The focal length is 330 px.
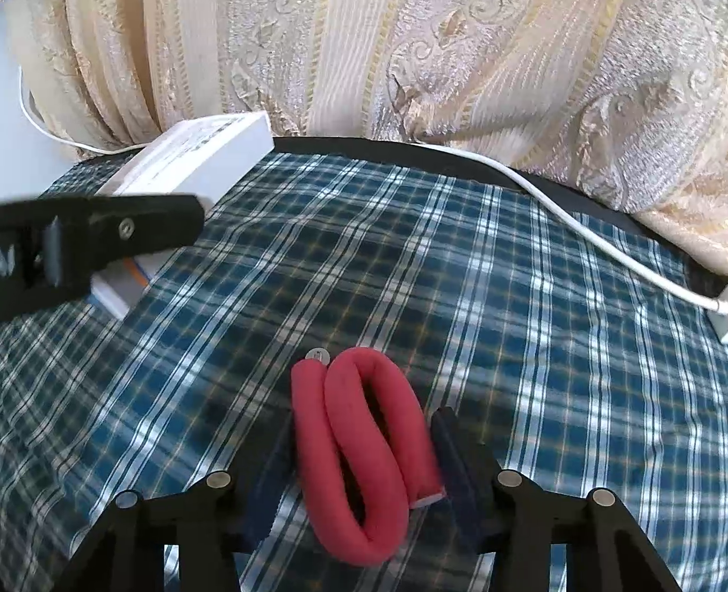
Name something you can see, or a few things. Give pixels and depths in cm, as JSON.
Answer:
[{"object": "folded red foam roll", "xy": [359, 451], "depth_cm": 9.1}]

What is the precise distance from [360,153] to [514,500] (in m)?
0.287

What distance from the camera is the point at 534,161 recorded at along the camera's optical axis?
0.790 feet

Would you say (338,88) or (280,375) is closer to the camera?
(280,375)

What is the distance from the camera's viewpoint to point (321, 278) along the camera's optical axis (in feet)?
0.581

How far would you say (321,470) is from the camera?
0.088 meters

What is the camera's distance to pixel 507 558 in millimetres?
43

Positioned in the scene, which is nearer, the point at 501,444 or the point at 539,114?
the point at 501,444

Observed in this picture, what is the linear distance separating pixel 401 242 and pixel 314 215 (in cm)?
6.2

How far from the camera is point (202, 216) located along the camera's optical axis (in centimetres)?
10.2

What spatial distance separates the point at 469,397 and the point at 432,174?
0.191 metres

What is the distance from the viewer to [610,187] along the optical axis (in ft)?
0.640

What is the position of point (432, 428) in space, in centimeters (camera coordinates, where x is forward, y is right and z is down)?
(10.2, 2.3, 4.4)

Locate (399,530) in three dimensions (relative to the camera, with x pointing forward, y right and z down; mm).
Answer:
(80, 11, 69)

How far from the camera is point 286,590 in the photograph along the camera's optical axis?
78 mm

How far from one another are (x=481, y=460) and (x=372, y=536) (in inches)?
1.55

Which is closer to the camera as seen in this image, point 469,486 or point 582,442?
point 469,486

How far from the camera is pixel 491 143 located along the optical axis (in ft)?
0.832
